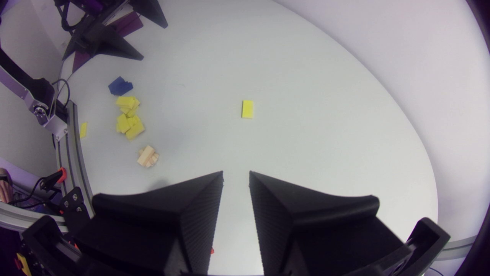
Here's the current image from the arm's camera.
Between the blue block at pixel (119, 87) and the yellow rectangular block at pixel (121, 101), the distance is 6 centimetres.
